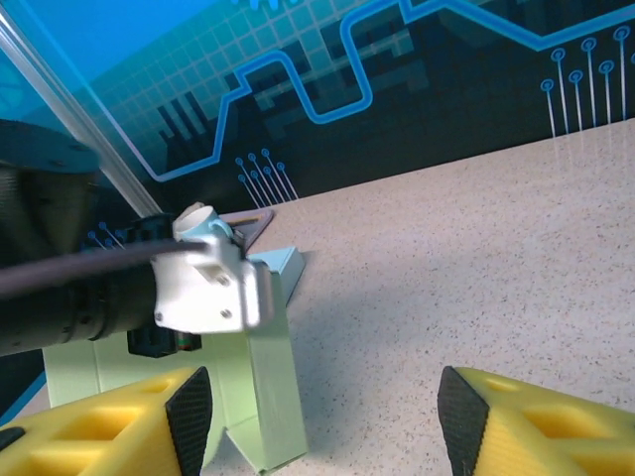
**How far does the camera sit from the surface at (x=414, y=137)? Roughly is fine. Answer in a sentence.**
The surface at (x=414, y=137) is at a depth of 70 cm.

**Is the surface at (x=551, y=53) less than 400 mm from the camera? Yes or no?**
No

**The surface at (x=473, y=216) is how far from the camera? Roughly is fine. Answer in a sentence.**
The estimated depth of the surface at (x=473, y=216) from the camera is 56 cm.

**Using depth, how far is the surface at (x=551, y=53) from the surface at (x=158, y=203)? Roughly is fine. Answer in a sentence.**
As the crow flies, the surface at (x=551, y=53) to the surface at (x=158, y=203) is 92 cm.

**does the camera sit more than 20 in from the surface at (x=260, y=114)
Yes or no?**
Yes

